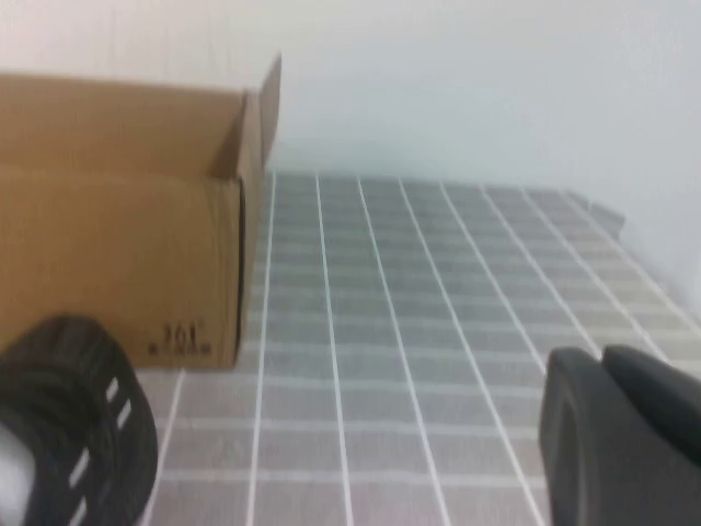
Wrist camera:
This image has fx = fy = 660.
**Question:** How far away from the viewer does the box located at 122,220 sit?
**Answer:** 0.358 m

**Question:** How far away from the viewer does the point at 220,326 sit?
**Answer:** 0.398 m

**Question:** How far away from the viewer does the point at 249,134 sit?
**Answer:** 0.439 m

